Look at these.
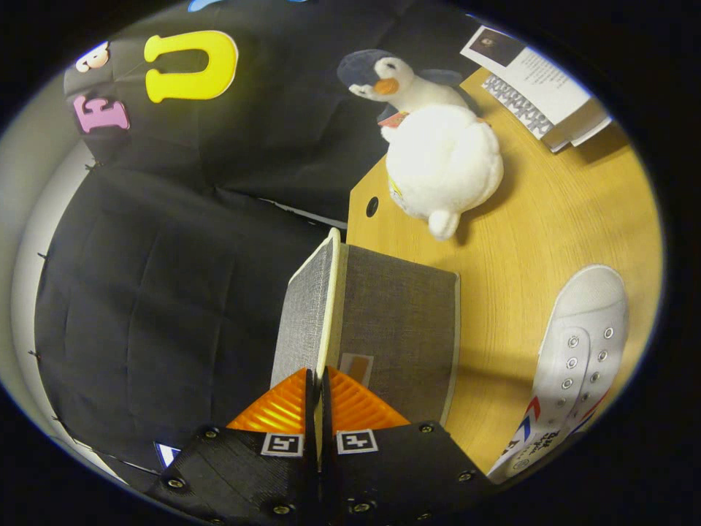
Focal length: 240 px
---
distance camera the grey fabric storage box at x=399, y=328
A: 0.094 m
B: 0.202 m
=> B
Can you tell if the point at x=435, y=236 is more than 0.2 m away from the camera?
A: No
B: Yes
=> B
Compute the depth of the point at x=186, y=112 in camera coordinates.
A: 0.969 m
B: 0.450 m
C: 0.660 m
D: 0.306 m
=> B
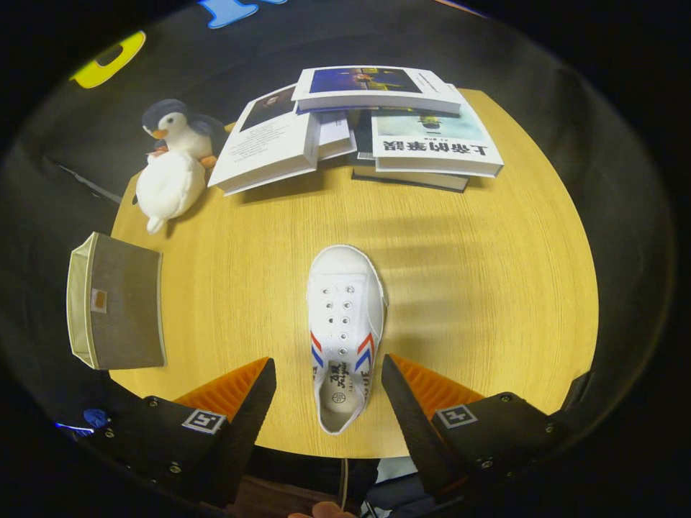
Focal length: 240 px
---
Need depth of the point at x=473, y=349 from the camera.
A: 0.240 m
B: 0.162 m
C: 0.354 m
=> A
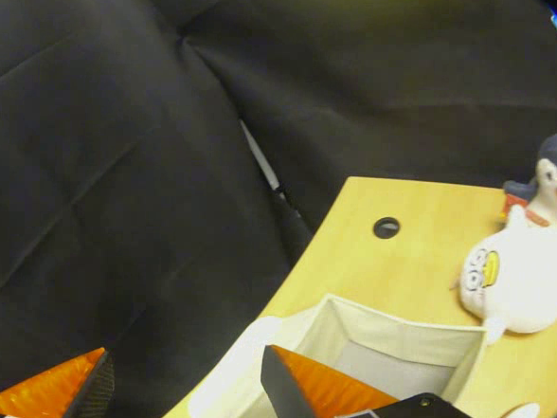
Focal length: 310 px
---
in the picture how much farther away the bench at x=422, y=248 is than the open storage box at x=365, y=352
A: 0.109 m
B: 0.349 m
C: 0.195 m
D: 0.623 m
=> A
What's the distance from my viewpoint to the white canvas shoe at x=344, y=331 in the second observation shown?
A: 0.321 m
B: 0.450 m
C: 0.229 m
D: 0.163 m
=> C
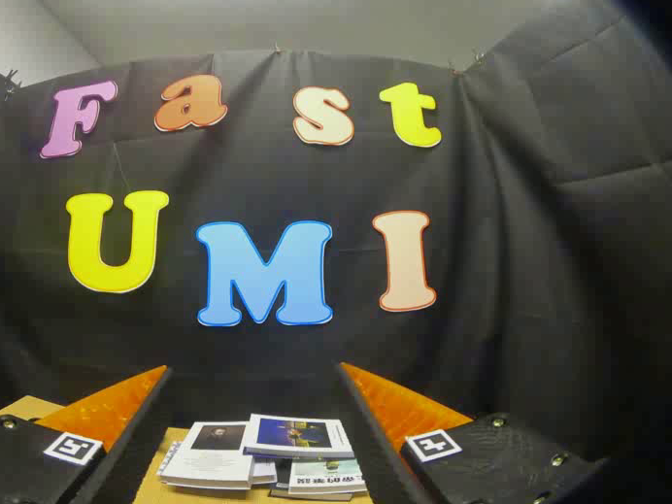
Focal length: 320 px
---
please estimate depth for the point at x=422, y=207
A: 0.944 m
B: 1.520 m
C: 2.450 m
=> A
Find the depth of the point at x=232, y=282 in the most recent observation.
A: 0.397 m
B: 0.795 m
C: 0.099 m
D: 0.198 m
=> B
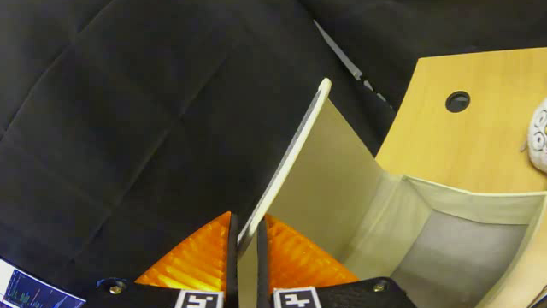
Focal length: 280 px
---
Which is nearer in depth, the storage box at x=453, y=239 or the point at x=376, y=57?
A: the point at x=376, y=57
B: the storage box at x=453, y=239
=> B
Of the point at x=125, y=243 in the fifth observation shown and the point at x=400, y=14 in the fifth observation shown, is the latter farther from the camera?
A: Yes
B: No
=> B
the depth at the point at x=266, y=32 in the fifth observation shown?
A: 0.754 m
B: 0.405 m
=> A
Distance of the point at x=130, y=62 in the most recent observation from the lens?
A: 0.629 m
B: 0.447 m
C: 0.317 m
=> A
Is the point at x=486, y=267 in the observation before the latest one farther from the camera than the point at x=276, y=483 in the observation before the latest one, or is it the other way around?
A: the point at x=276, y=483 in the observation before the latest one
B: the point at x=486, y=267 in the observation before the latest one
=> B
